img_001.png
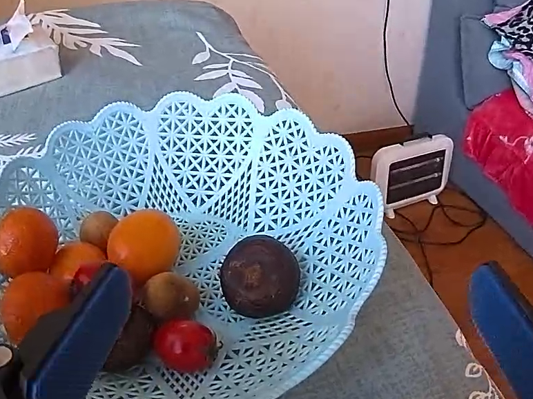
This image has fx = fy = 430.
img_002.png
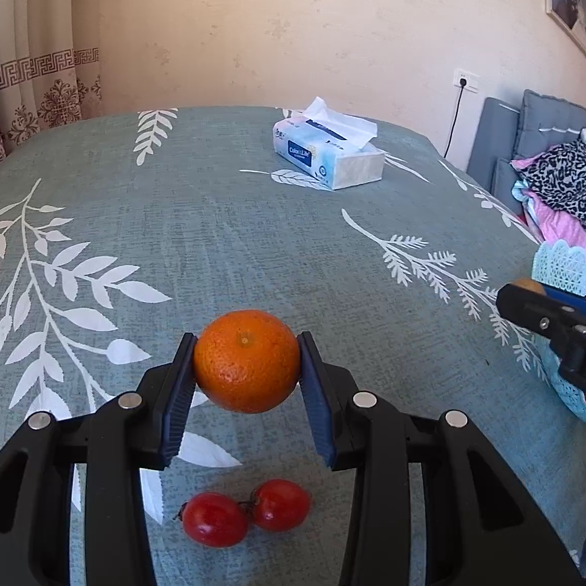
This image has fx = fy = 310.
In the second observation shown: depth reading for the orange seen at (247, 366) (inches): 4
